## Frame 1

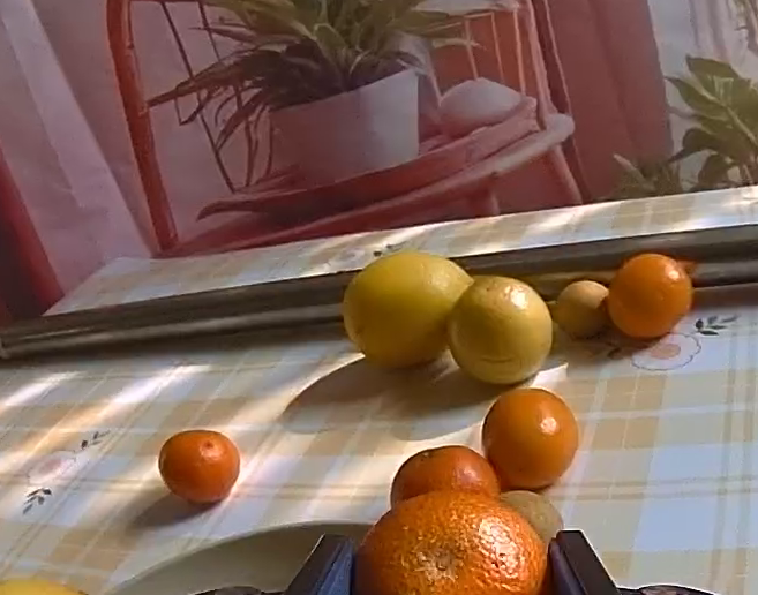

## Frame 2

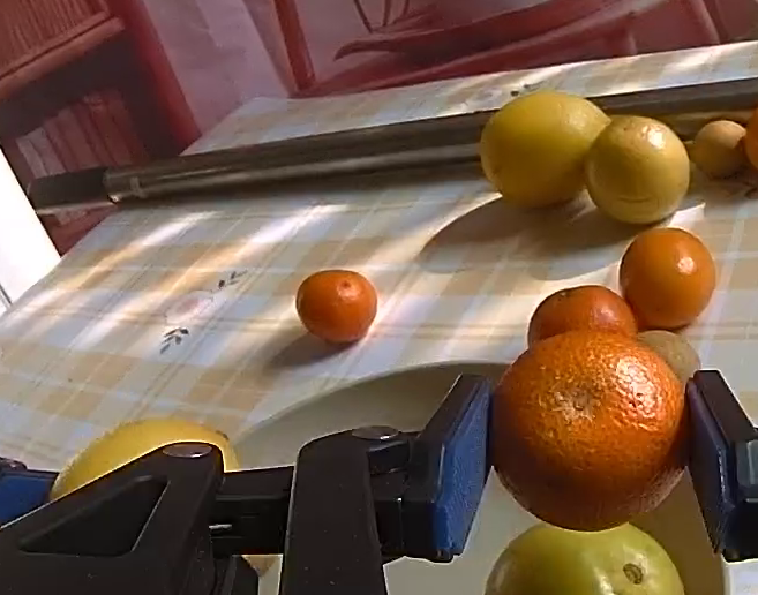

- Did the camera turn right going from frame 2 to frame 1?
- yes
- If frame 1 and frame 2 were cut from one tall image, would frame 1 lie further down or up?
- up
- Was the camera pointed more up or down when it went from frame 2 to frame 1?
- up
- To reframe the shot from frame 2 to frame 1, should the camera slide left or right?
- right
